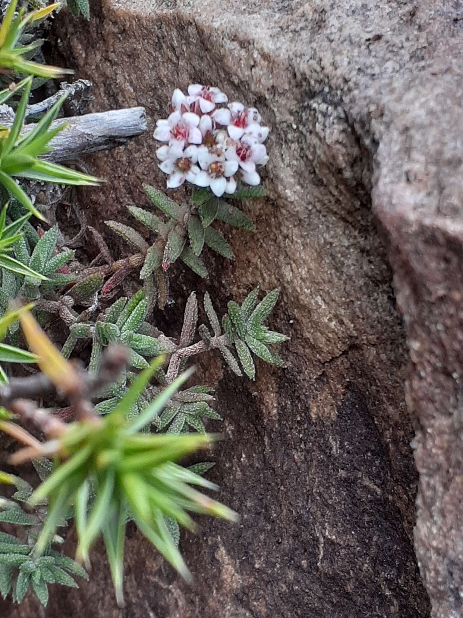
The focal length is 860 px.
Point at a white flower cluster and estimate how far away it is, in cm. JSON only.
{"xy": [211, 141], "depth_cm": 16.3}
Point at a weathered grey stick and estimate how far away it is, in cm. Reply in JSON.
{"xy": [94, 132], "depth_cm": 17.1}
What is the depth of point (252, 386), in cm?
18.3
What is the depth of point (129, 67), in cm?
19.1
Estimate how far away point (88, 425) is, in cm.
10.8
